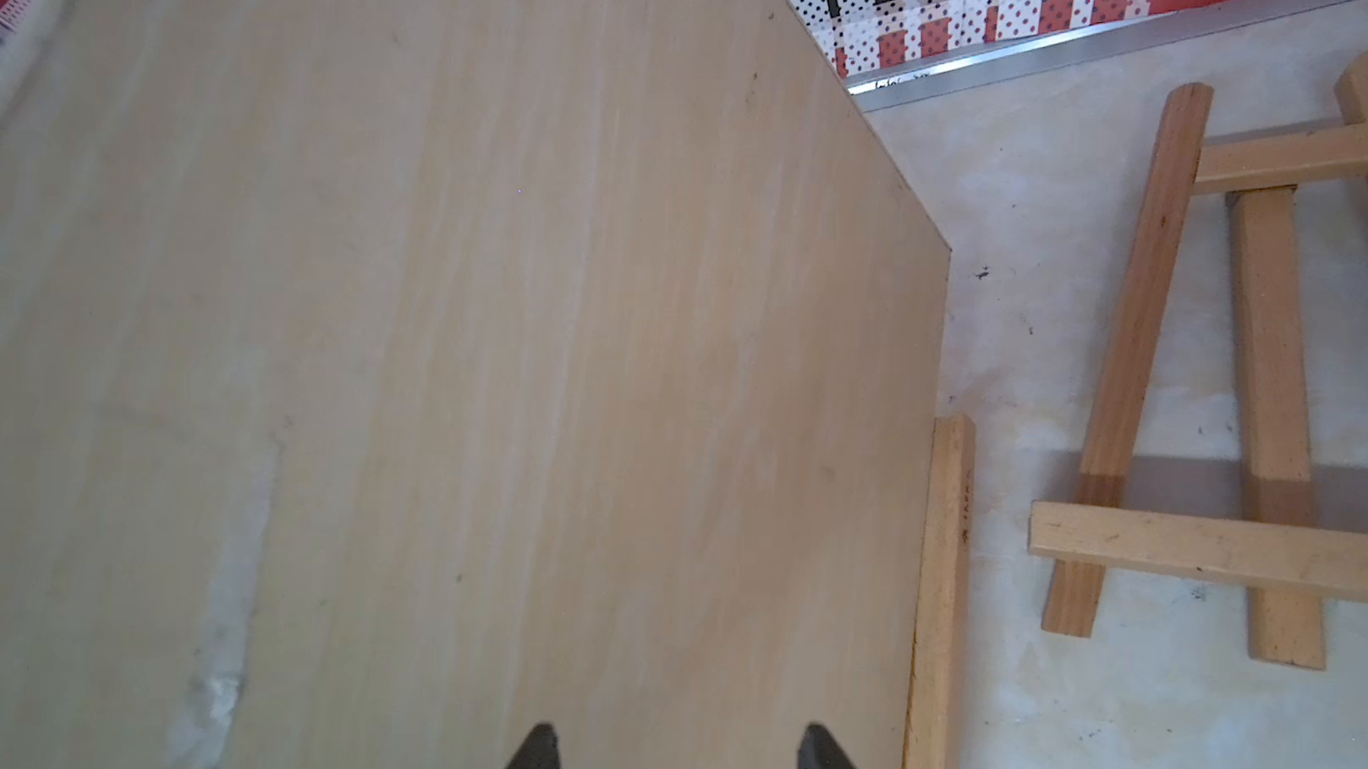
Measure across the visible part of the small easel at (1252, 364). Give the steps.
Physical size ≈ 23.1 cm
Edge pixels: (1252, 140), (1252, 656)
Apparent size = 656 - 140 = 516 px
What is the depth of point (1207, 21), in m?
0.357
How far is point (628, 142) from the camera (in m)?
0.145
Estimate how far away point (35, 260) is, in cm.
7.3
